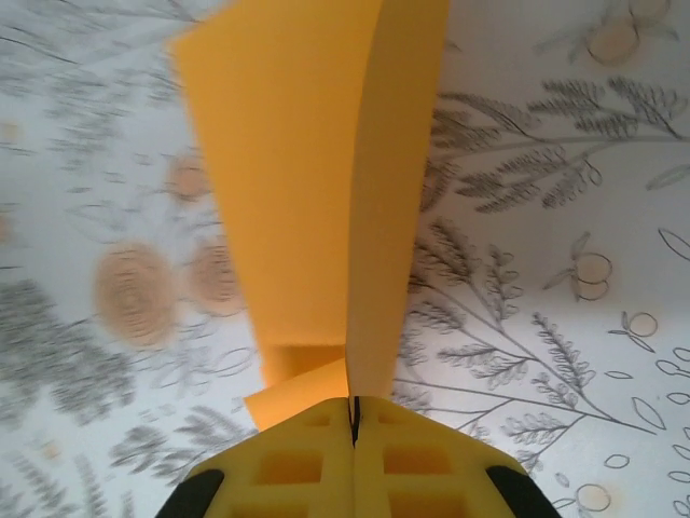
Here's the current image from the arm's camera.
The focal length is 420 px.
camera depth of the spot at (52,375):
18.5 cm
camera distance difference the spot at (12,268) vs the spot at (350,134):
5.7 cm
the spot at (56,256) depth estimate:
17.6 cm
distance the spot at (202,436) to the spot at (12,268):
11.4 cm
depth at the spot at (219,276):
15.4 cm
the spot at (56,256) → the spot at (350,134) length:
13.8 cm
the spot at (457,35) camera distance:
12.0 cm
